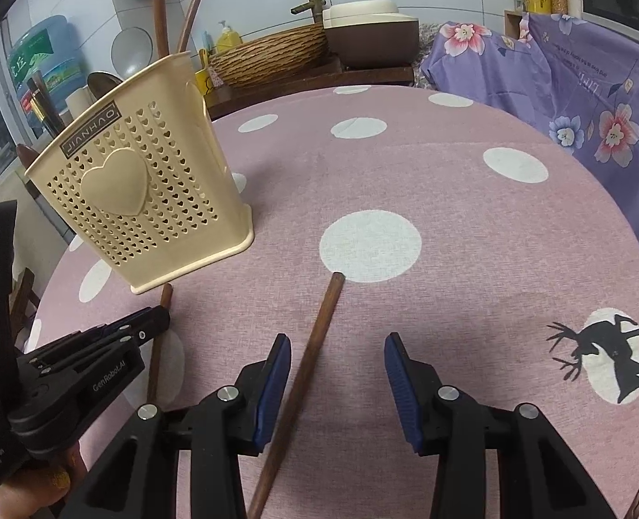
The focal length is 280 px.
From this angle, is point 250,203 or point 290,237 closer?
point 290,237

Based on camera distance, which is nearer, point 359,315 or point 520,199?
point 359,315

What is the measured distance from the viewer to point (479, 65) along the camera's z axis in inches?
17.88

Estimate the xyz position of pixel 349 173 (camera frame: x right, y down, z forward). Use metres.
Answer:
(0.028, -0.081, 0.254)

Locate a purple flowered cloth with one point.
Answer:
(610,90)

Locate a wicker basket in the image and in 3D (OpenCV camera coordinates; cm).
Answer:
[269, 58], at (-14.0, -52.8, 58.8)

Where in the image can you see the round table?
(474,258)

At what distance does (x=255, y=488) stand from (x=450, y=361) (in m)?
0.122

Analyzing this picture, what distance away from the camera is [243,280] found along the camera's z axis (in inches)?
7.75

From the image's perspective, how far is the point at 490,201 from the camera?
0.630 ft

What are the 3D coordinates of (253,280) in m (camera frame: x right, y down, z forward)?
(-0.047, 0.015, 0.194)

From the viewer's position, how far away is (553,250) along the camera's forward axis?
0.484ft

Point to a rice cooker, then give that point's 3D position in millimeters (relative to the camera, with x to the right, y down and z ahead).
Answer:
(369, 31), at (100, -512, 463)

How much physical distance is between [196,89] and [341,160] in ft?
0.529

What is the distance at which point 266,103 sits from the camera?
501 mm

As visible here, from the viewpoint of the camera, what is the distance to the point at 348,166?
0.864ft

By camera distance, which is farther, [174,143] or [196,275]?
[196,275]

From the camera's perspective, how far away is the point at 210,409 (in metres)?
0.069

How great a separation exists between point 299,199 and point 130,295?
0.186 metres

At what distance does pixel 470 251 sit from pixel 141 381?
248mm

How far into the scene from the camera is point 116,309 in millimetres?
214
